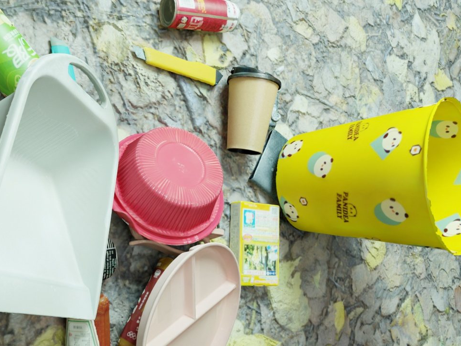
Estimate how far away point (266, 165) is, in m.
0.804
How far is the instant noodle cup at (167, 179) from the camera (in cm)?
63.0
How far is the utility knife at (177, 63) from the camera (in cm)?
73.0
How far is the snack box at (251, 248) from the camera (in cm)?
75.4
